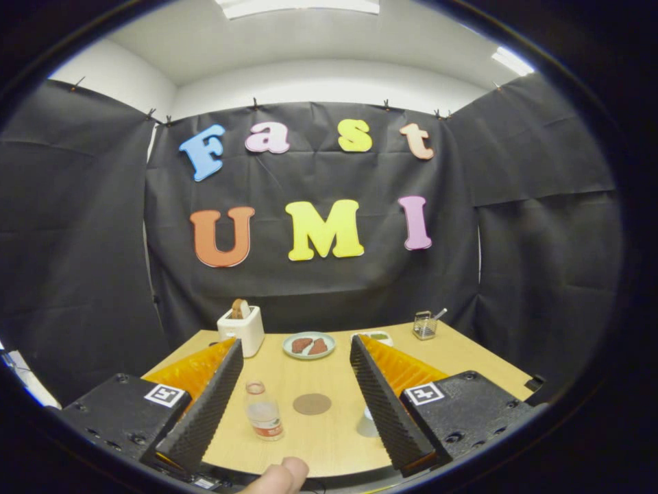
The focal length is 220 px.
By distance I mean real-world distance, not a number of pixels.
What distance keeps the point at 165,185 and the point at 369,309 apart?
1.27 meters

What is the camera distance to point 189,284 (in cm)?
90.1

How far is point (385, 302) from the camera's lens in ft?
3.48

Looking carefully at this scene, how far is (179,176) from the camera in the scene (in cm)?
93.0

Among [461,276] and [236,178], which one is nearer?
[236,178]

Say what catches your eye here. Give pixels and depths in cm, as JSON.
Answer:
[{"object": "wooden table", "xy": [466, 356], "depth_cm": 57.4}, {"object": "plate", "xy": [310, 344], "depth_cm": 75.5}, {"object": "toaster", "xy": [240, 330], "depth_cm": 64.8}]

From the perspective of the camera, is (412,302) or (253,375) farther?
(412,302)

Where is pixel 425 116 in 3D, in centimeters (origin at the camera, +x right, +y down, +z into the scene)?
(70.4, -101.3, 118.7)

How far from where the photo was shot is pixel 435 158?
1154 mm

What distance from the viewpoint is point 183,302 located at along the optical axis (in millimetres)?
905

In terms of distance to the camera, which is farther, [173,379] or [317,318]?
[317,318]

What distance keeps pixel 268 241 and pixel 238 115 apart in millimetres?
880

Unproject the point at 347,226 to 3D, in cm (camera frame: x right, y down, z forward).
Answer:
(9.1, -11.3, 105.6)

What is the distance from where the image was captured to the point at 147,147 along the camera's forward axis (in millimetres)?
810

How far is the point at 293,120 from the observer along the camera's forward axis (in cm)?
105.5

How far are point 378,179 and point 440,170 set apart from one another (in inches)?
16.76

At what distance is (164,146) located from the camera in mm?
908

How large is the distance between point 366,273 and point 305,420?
78.1 cm
